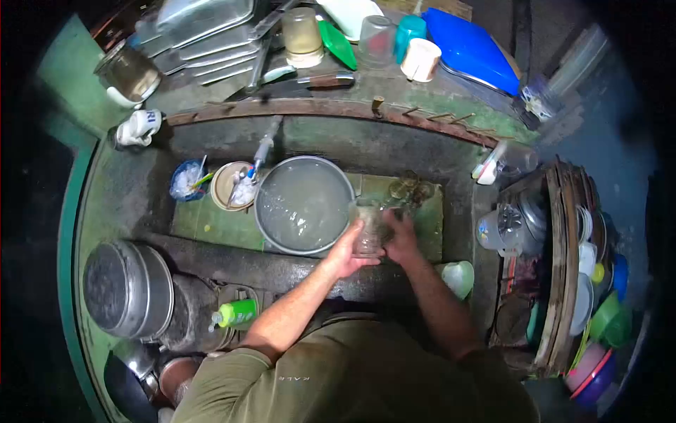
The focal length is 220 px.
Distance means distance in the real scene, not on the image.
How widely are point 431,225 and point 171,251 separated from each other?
1165 mm

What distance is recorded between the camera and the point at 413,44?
1.067 feet

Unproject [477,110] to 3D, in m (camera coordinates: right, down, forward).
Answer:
(0.396, -0.308, 0.433)

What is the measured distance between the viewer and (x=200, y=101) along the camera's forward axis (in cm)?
48.7

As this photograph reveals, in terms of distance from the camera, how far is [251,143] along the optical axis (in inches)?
29.49

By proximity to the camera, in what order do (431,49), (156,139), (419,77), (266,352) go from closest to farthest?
1. (266,352)
2. (431,49)
3. (419,77)
4. (156,139)

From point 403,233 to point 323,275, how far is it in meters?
0.191

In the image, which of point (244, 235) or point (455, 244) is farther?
point (244, 235)

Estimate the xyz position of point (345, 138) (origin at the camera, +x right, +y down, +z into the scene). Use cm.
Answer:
(4.7, -29.4, 71.3)

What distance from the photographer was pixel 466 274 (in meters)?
0.622

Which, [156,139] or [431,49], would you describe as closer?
[431,49]

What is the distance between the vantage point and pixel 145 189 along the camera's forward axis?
2.314 feet

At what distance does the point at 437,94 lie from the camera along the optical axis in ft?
1.402

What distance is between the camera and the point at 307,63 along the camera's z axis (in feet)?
1.298

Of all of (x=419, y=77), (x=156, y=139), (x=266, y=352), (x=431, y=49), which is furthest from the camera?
(x=156, y=139)

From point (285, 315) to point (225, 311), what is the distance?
0.359 meters

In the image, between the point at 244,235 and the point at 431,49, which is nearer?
the point at 431,49

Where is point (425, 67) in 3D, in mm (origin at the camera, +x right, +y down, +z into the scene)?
(212, -354, 364)

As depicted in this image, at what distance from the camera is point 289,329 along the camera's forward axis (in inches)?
14.72

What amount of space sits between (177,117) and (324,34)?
22.33 inches

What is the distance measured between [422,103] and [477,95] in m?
0.169

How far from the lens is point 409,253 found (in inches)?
17.47

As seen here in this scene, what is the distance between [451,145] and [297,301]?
0.686m
